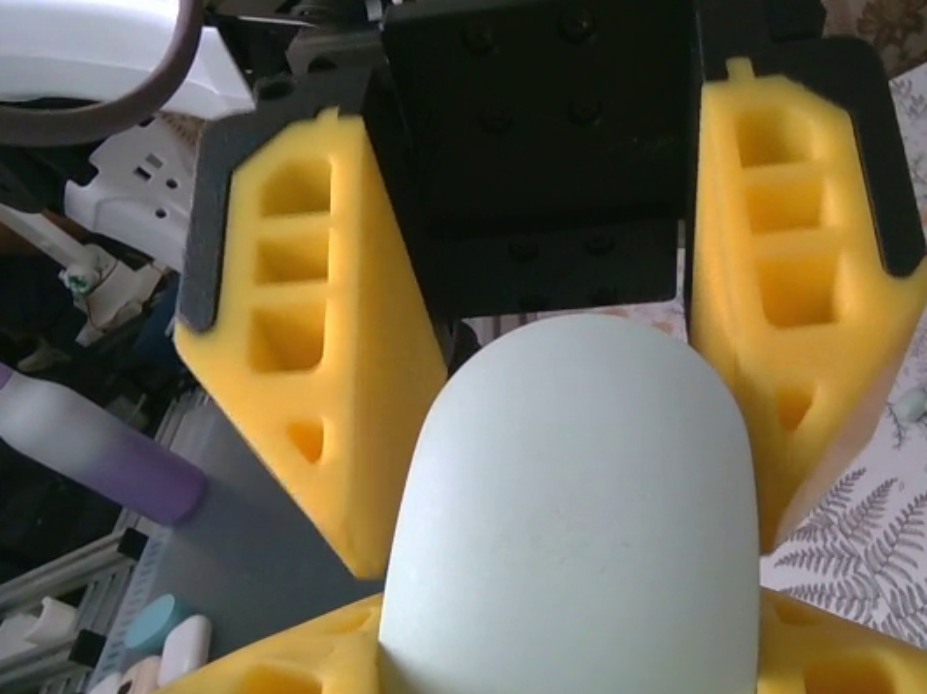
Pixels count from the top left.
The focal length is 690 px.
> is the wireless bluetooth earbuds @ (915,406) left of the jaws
no
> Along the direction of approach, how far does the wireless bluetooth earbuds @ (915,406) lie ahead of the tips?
about 284 millimetres
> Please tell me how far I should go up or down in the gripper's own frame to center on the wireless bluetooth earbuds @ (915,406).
120 millimetres down
